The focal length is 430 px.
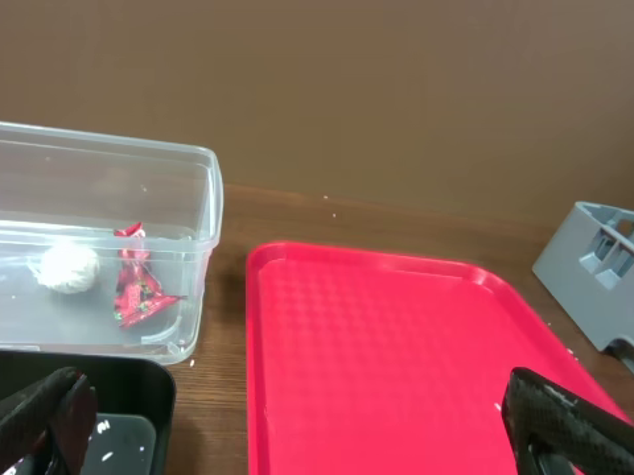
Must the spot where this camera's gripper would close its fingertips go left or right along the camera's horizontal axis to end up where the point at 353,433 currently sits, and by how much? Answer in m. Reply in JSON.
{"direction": "right", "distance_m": 0.029}

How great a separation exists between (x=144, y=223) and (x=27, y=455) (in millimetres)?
386

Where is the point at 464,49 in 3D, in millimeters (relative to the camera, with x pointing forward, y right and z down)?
(564, 191, -245)

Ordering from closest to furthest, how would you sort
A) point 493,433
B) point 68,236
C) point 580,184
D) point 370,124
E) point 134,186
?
point 68,236
point 493,433
point 134,186
point 370,124
point 580,184

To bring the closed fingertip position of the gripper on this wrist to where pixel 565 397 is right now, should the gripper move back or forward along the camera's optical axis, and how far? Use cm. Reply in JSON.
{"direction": "back", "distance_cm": 1.8}

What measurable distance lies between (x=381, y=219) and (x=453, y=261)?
117 millimetres

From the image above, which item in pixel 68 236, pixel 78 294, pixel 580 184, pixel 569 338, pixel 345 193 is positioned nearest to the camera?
pixel 68 236

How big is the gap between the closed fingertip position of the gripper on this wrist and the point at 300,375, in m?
0.241

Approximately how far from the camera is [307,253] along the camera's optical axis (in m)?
0.466

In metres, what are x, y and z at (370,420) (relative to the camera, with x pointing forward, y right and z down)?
(0.303, 0.037, 0.129)

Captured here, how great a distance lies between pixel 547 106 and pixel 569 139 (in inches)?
2.78

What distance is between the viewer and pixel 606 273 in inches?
18.12

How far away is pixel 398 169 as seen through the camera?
2.086 ft

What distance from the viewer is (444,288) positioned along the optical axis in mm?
482

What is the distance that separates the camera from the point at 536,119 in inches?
24.61

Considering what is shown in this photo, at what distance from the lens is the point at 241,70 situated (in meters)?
0.539

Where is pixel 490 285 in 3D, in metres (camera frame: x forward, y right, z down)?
(0.501, 0.200, 0.056)

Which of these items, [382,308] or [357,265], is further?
[357,265]

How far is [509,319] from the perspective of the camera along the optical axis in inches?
17.96

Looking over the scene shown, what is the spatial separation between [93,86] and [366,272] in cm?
40.8

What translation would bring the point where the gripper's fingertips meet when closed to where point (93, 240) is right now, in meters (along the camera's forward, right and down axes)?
(0.149, -0.126, -0.032)

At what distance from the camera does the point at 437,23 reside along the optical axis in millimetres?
543

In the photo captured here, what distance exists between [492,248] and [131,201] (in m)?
0.467

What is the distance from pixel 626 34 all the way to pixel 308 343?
59.2 cm

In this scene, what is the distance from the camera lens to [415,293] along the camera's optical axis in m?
0.461

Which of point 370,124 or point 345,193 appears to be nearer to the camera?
point 370,124
